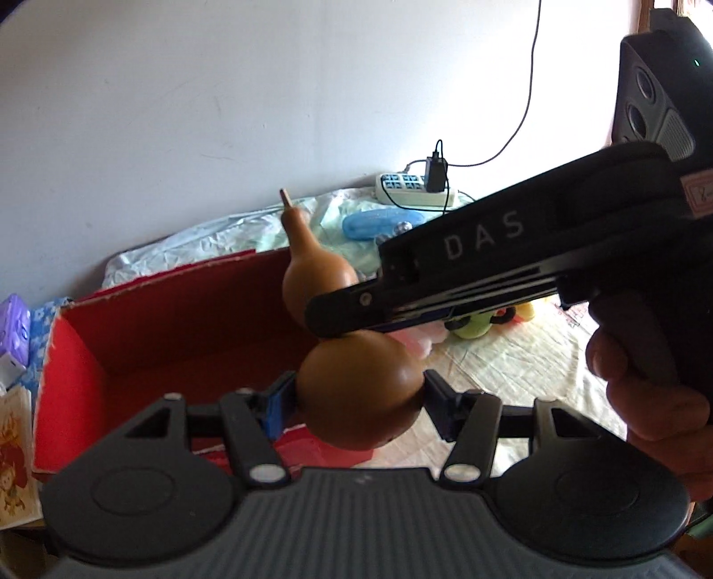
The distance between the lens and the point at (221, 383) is 32.5 cm.
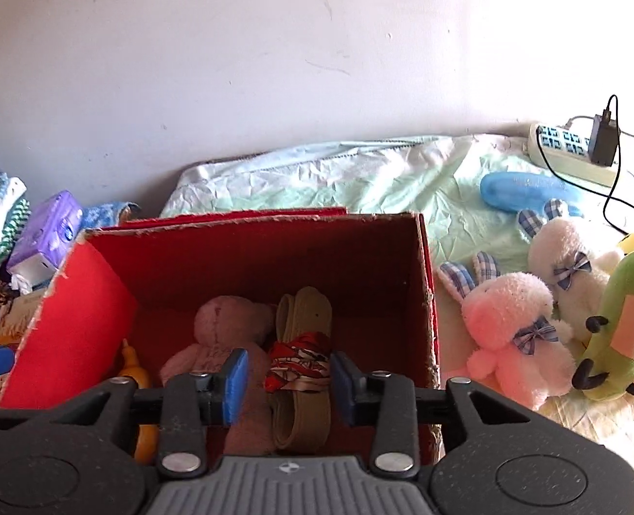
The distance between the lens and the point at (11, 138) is 53.1 cm.
